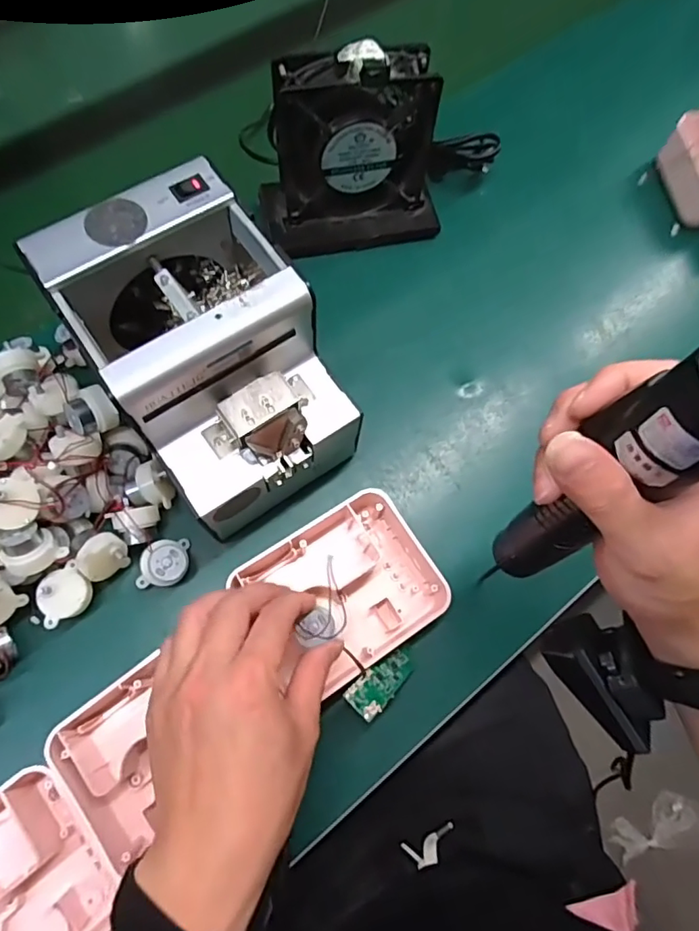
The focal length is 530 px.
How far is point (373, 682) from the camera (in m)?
0.348
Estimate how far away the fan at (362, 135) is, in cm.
44.8
